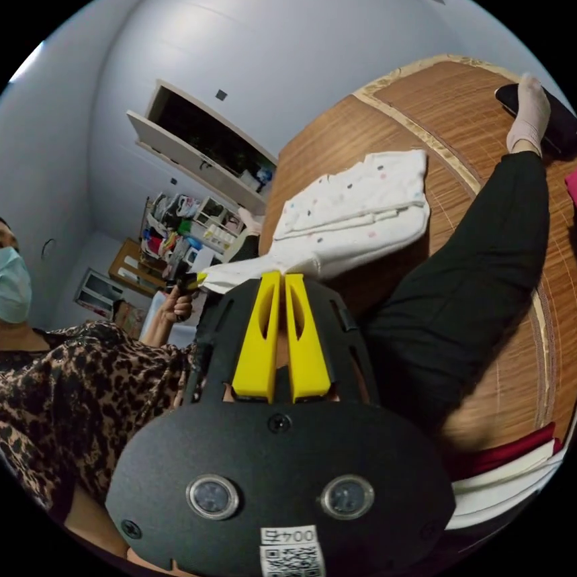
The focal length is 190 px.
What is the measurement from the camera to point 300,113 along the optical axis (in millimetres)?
1454

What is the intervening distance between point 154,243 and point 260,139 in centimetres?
260.5

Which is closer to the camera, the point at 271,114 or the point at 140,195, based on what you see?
the point at 271,114

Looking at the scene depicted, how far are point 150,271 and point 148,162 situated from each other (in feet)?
10.039

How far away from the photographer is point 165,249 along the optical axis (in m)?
2.500

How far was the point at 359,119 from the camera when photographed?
26.26 inches

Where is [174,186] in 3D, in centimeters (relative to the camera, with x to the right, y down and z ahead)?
(-181.9, -162.3, 241.0)

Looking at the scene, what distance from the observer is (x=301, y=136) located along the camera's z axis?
3.703 ft

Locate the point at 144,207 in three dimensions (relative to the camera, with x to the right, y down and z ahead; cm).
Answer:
(-279.5, -155.8, 279.4)

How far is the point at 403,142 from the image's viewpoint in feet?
1.379

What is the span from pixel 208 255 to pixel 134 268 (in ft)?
9.971

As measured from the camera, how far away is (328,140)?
806 millimetres

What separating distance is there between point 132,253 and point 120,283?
0.902m

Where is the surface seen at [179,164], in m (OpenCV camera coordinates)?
(-1.534, -1.732, 2.033)

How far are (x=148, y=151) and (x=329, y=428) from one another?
3.315m

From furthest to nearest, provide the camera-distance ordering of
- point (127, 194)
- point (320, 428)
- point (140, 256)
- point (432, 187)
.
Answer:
point (140, 256), point (127, 194), point (432, 187), point (320, 428)

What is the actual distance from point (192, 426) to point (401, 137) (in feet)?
2.550

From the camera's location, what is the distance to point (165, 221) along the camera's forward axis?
247.0 centimetres

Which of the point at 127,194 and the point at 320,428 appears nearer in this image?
the point at 320,428

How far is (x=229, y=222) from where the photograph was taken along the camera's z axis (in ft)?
9.016

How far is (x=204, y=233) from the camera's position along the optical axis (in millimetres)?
2623

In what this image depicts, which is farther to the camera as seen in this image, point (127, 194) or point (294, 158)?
point (127, 194)

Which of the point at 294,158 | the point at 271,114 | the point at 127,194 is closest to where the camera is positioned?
the point at 294,158
